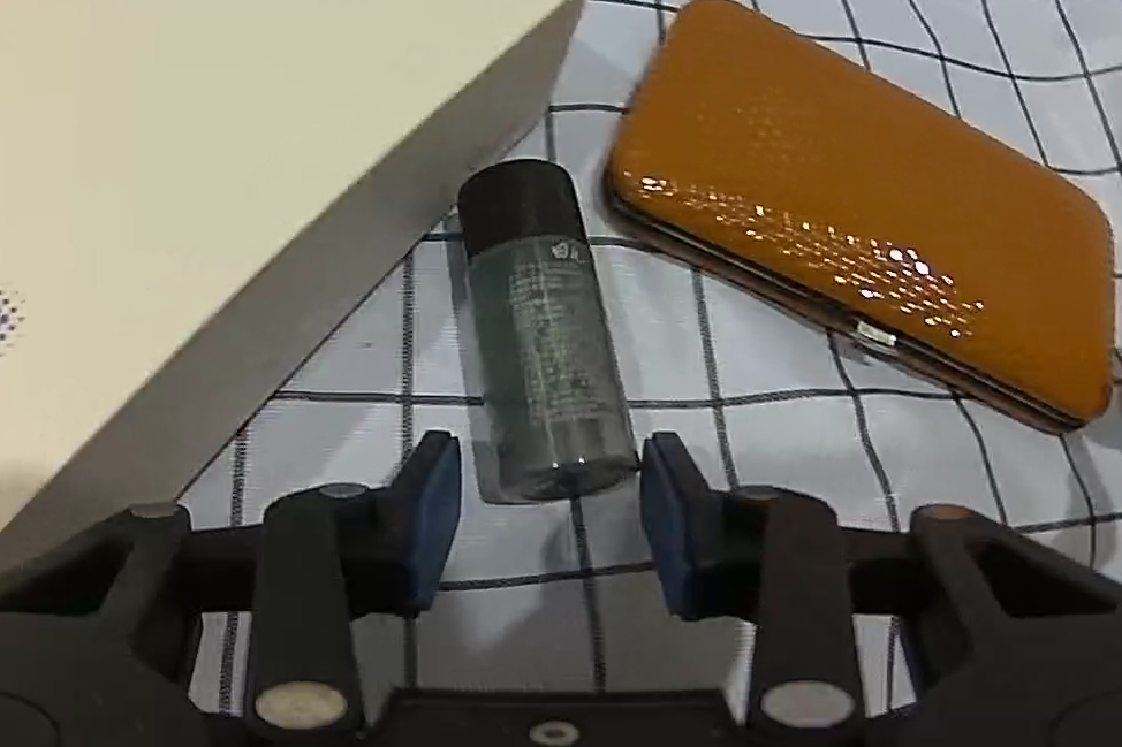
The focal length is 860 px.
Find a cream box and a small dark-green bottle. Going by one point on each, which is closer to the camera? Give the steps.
Cream box: at (126, 261), depth ≈ 12.5 cm
Small dark-green bottle: at (544, 349), depth ≈ 16.6 cm
Compare the depths: 12.5 < 16.6
Closer: cream box
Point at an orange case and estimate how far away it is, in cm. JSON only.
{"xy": [862, 205], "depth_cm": 20.9}
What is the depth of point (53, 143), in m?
0.131
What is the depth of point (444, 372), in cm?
18.7
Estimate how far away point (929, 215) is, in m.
0.212
